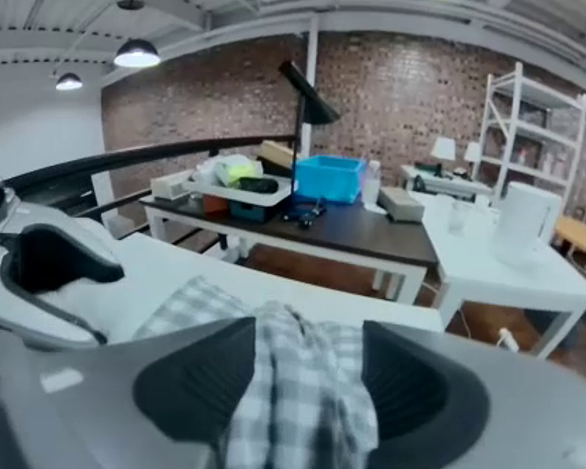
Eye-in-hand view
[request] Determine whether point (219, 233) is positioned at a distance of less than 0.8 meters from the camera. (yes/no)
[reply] no
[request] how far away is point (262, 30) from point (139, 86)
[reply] approximately 3.0 meters
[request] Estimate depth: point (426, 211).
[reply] approximately 0.8 meters
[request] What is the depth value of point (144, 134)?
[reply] approximately 3.7 meters
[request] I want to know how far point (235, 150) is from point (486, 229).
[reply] approximately 3.2 meters
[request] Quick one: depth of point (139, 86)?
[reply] approximately 3.3 meters
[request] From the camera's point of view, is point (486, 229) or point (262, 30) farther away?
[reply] point (262, 30)
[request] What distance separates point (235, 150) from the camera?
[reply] approximately 3.1 meters
